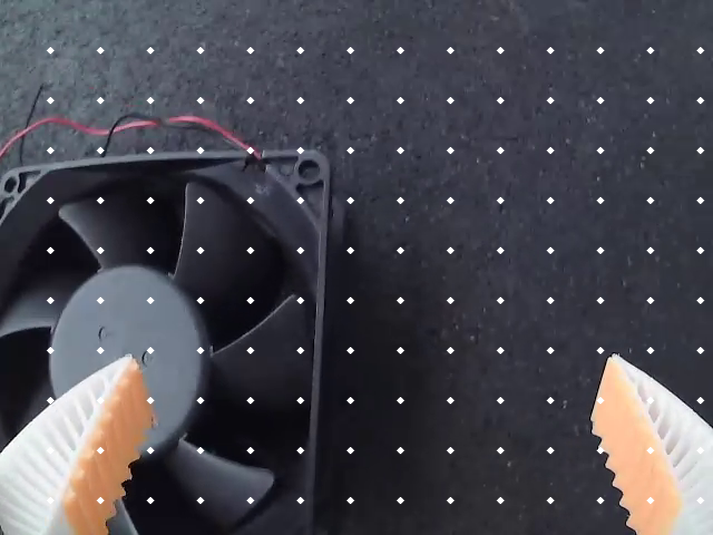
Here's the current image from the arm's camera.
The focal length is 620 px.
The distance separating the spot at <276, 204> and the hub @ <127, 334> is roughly 46 millimeters.
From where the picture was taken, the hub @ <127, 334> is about 131 millimeters away.
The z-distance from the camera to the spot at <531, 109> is 174 millimeters.
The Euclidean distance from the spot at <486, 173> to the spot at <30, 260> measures 129 millimeters.
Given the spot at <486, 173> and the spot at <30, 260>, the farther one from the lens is the spot at <486, 173>.
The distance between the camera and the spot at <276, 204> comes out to 138 millimeters.
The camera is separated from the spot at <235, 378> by 131 millimeters.
